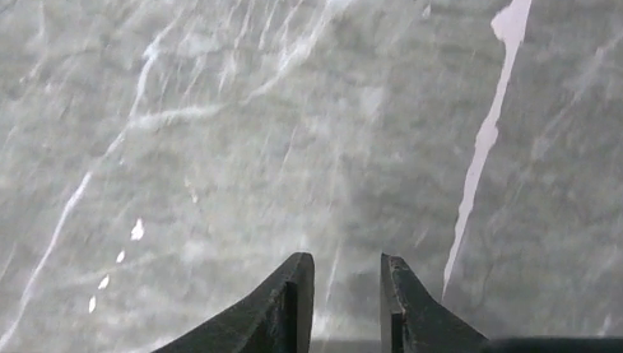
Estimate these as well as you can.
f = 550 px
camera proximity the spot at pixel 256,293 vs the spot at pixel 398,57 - the spot at pixel 256,293
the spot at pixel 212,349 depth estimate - 8cm
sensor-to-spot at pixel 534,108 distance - 17cm
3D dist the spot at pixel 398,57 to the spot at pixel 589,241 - 8cm
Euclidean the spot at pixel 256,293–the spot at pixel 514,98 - 10cm
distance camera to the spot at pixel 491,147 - 17cm
